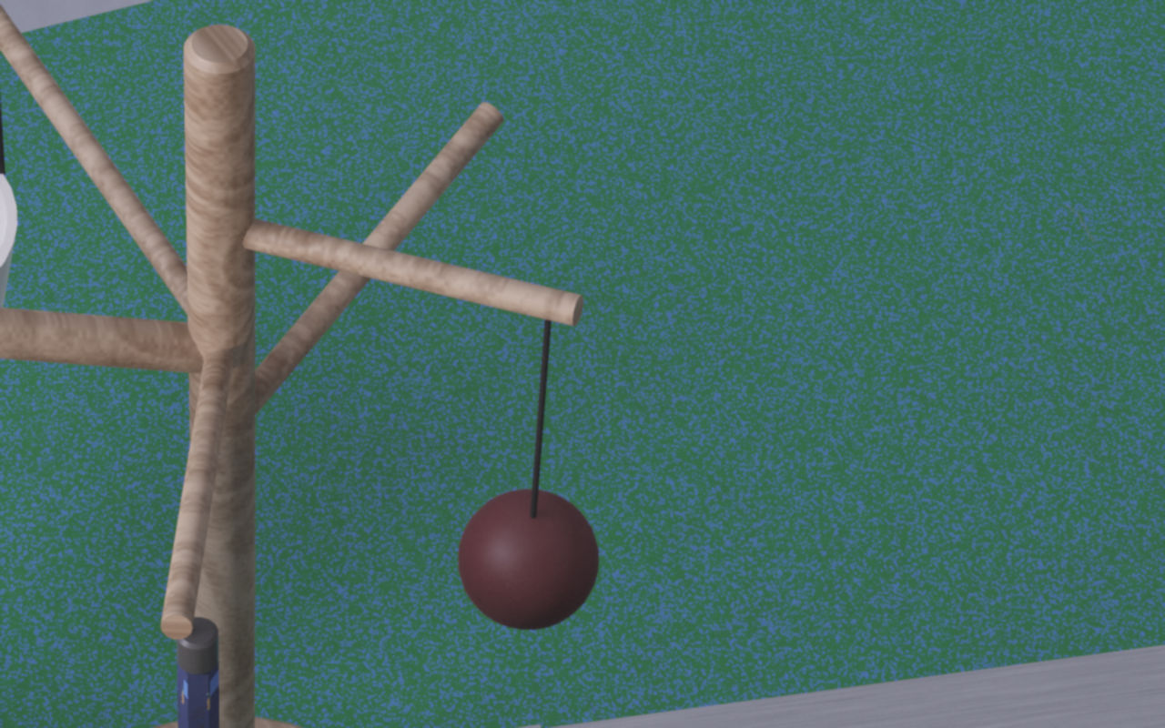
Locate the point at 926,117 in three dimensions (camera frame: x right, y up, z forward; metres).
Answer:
(0.133, 0.095, 1.611)

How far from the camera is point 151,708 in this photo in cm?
139.3

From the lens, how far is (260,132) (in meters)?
1.584

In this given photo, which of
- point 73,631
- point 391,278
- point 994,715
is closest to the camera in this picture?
point 994,715

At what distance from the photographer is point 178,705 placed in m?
1.088

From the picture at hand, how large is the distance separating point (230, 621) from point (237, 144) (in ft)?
0.640

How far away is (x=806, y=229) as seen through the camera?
1.565 metres

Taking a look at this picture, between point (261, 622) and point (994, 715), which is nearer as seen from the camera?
point (994, 715)

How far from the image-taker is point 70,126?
46.64 inches

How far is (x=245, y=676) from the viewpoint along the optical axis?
1252 millimetres

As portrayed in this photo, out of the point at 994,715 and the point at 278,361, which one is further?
the point at 278,361

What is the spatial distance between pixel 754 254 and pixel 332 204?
0.521ft

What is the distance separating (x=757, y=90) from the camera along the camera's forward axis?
1.616m

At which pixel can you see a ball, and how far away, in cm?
[528,560], 115.4 cm

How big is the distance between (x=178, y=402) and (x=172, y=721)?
144 mm

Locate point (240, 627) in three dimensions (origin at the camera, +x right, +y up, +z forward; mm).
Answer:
(-101, -78, 1233)

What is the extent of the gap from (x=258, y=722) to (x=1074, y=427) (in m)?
0.327

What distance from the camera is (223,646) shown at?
48.69 inches
